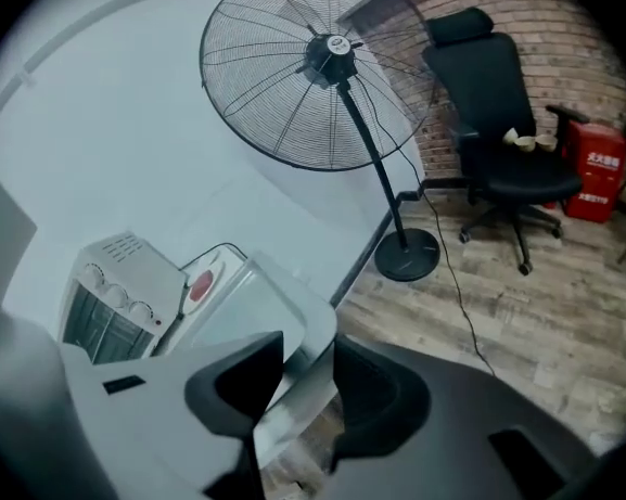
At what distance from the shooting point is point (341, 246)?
0.94m

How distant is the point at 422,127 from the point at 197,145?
1336mm

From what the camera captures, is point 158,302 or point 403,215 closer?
point 158,302

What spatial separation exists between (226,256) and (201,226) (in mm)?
227

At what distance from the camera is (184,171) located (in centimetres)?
44.7

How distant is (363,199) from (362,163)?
44.2 cm

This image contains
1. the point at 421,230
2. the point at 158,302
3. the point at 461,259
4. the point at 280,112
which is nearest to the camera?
the point at 158,302

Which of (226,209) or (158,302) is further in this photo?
(226,209)

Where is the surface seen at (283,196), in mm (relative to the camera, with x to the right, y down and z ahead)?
(-125, -230, 684)

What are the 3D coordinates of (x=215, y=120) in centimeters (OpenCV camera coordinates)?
(-35.7, -48.4, 46.5)

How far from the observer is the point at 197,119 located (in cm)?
42.7

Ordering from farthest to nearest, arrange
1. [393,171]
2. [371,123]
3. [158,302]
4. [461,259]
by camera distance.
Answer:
[393,171]
[461,259]
[371,123]
[158,302]

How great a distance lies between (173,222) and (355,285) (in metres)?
1.00

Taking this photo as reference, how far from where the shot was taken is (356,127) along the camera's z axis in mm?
527

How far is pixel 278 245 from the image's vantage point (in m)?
0.70

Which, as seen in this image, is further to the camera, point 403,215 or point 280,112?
point 403,215

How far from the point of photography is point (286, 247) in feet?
2.40

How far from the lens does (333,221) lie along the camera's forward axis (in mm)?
872

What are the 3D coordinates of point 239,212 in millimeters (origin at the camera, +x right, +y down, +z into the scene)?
(-280, -147, 585)

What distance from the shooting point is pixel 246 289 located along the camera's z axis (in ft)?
0.78

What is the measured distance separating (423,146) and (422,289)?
3.392ft

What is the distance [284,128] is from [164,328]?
0.63 metres

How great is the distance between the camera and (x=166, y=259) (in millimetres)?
441
